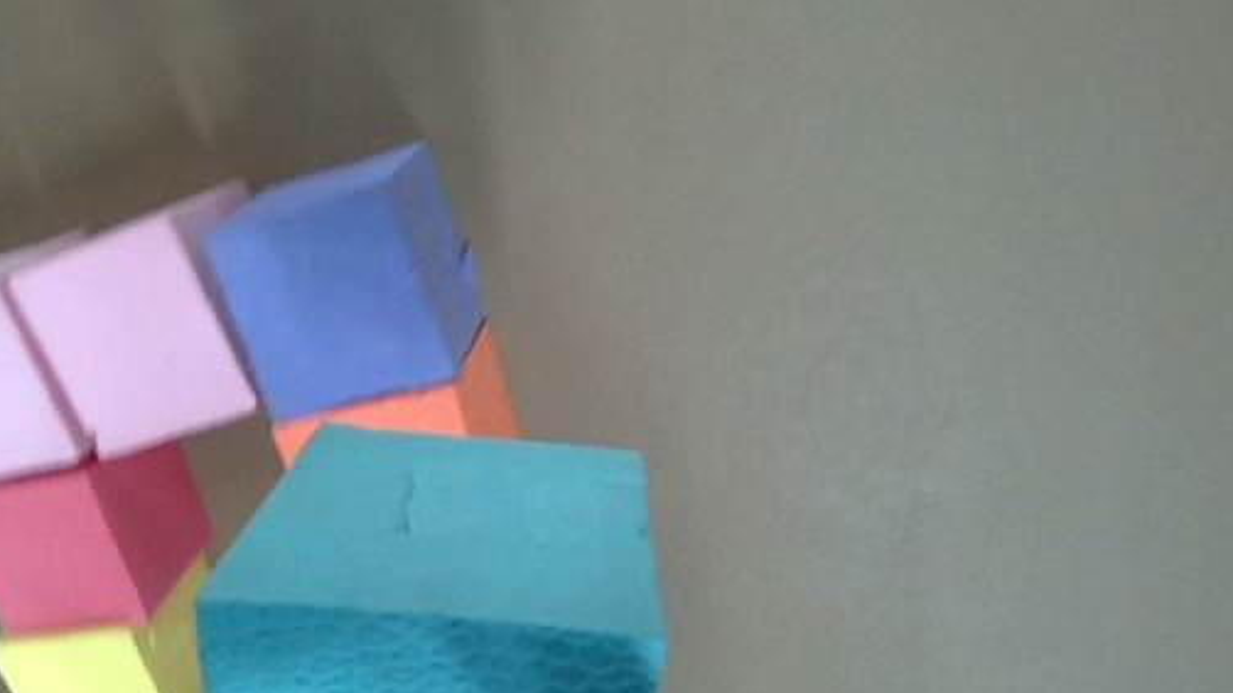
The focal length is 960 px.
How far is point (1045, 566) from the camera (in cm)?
34.6
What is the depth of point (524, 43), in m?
0.293
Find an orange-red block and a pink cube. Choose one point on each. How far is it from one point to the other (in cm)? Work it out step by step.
Orange-red block: pixel (472, 406), depth ≈ 29.9 cm
Pink cube: pixel (124, 313), depth ≈ 28.5 cm
Offset in the image plane ≈ 10.8 cm
Depth offset = 29.9 - 28.5 = 1.4 cm
Straight-line distance = √(offset in the image plane² + depth offset²) = √(10.8² + 1.4²) = 10.9 cm
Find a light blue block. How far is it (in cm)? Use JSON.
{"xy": [433, 632], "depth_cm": 11.9}
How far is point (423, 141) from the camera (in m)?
0.308
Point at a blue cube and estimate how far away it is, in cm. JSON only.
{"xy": [347, 271], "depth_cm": 27.1}
